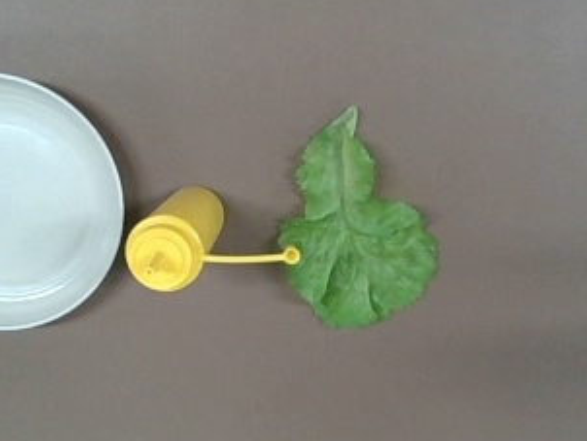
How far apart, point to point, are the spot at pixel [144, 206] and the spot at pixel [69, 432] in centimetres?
20.5 centimetres

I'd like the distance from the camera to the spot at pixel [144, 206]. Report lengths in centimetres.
59.2 centimetres

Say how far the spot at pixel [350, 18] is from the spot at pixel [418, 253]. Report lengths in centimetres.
18.8 centimetres

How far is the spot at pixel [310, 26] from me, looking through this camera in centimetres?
56.4 centimetres

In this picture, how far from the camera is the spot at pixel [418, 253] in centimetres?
59.0 centimetres

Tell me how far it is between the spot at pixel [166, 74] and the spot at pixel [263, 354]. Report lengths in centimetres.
23.6 centimetres

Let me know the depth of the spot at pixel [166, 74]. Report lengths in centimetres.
57.2 centimetres

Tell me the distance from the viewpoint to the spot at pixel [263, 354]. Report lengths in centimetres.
61.7 centimetres

